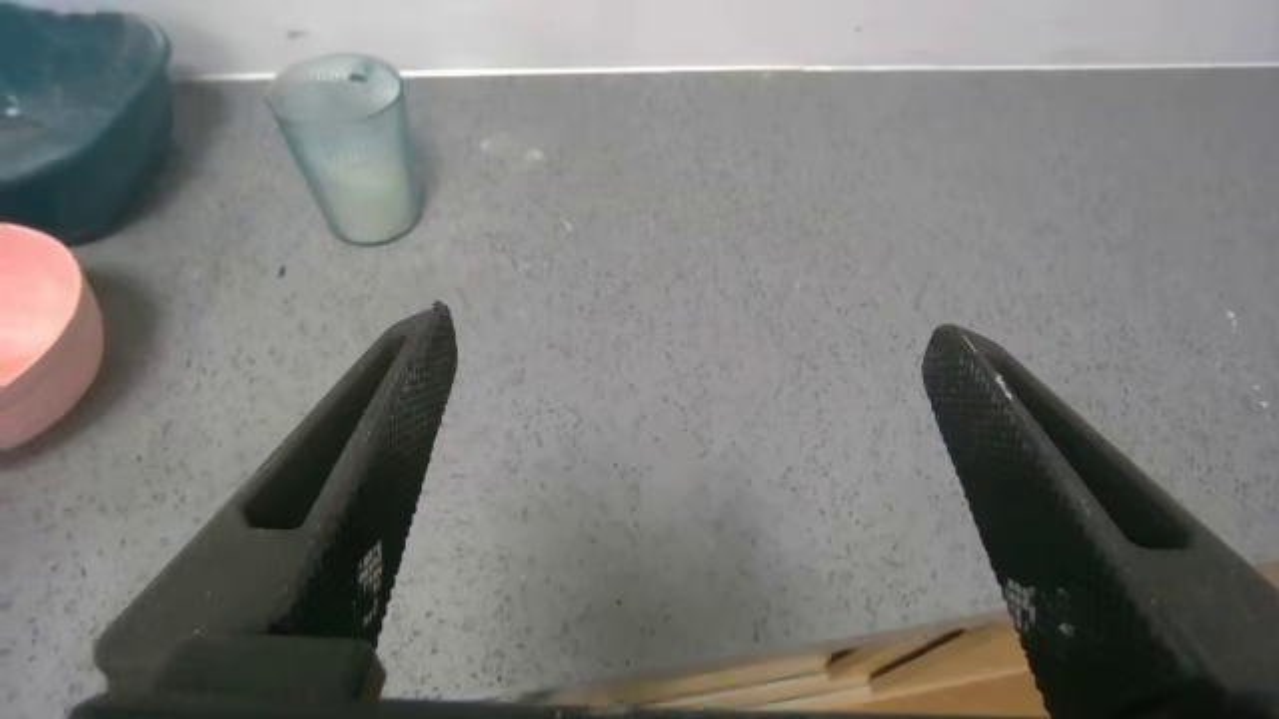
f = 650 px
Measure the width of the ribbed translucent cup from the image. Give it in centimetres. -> About 7.6 centimeters
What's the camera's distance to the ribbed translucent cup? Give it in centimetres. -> About 44.4 centimeters
